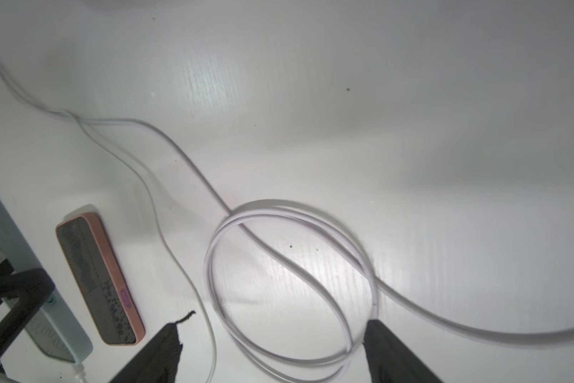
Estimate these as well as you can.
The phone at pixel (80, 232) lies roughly 27.5 cm from the fingertips.
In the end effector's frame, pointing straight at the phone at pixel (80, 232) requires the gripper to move down.
